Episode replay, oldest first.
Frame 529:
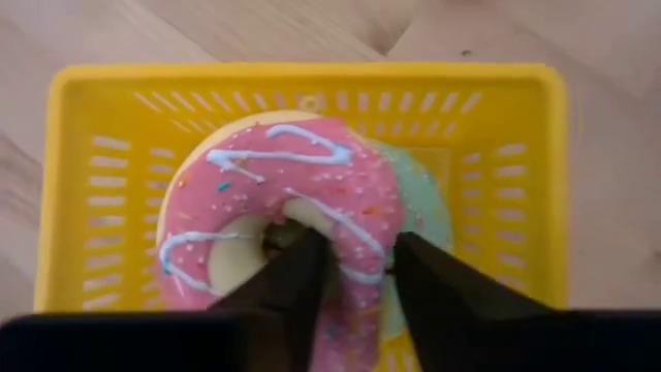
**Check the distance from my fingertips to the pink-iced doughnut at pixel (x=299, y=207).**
27 millimetres.

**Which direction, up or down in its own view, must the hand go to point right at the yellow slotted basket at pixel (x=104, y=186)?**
Up.

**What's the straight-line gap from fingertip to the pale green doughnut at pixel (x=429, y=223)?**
27 millimetres.

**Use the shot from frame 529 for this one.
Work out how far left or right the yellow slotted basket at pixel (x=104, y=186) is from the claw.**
Left: 91 millimetres.

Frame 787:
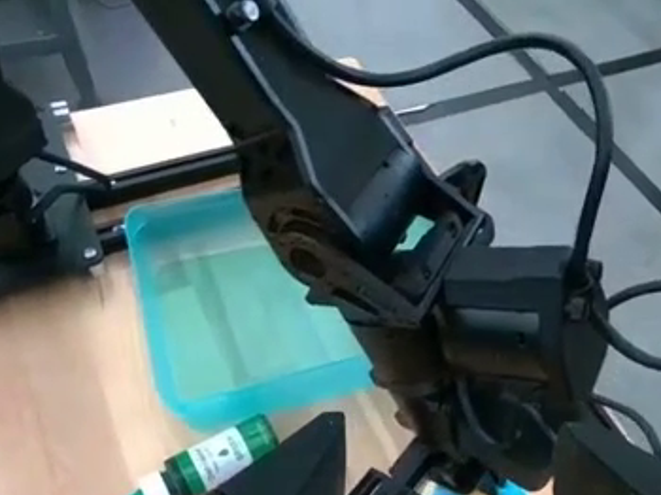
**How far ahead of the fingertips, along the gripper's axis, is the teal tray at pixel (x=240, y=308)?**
409 millimetres.

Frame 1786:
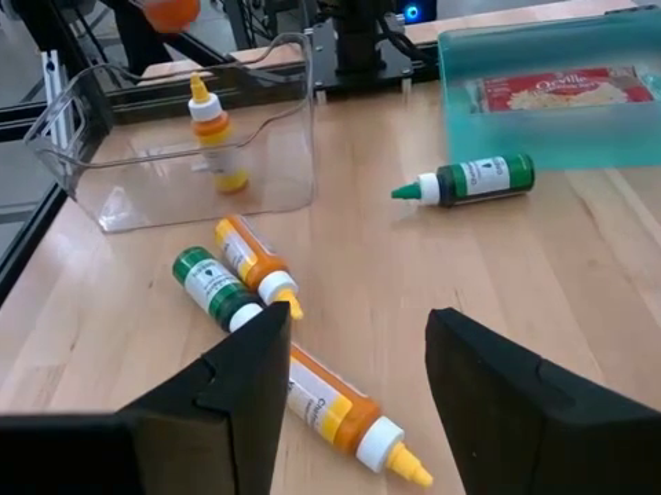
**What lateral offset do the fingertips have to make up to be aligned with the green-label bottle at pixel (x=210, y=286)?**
Left: 95 millimetres.

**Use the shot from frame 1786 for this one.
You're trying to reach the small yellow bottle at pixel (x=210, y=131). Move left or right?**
Left.

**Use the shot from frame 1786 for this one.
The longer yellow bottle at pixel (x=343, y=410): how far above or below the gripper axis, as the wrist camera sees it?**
Down: 120 millimetres.

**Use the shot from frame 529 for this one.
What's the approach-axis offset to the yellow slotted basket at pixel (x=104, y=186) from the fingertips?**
15 millimetres.

